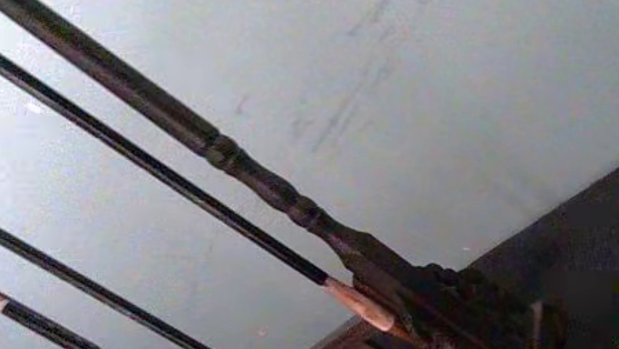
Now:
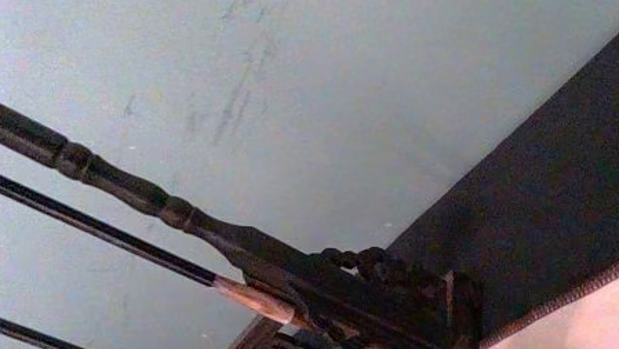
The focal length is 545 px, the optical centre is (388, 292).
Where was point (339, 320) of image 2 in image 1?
[438, 334]
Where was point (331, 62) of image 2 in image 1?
[442, 87]
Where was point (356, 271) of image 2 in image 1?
[455, 288]
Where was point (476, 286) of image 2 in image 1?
[562, 319]
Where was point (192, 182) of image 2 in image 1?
hidden
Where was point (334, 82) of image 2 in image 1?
[441, 105]
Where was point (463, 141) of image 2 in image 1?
[557, 176]
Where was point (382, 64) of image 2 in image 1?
[492, 94]
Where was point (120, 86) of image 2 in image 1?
[237, 87]
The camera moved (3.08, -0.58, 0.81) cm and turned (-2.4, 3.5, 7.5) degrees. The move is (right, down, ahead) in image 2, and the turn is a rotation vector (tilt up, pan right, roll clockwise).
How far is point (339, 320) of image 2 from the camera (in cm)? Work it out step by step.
In image 1: (438, 334)
Lens distortion: small
Without the rotation = (438, 334) rotated by (2.4, -3.5, -7.5) degrees = (408, 306)
Parallax in x = 408 - 339 = 69 px
Pixels from centre = 408 - 388 = 20 px
Depth = (focal length * move right - pixels from centre * move ahead) / parallax = (545 * 3.08 - 20 * 0.81) / 69 = (1678.6 - 16.2) / 69 = 1662.4 / 69 = 24.1 cm
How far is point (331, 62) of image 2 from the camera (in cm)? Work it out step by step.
In image 1: (442, 87)
Lens distortion: small
Without the rotation = (442, 87) rotated by (2.4, -3.5, -7.5) degrees = (380, 58)
Parallax in x = 380 - 331 = 49 px
Pixels from centre = 380 - 388 = -8 px
Depth = (focal length * move right - pixels from centre * move ahead) / parallax = (545 * 3.08 - (-8) * 0.81) / 49 = (1678.6 - (-6.48)) / 49 = 1685.08 / 49 = 34.4 cm
